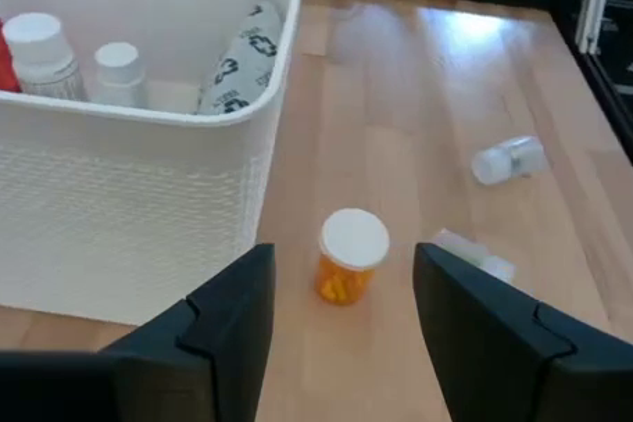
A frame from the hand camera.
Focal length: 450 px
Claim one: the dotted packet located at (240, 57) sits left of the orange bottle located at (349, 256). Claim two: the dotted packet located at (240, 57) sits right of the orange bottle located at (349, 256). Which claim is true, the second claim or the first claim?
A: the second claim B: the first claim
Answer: B
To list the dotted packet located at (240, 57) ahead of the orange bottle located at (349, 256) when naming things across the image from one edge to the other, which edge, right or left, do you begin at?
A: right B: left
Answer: B
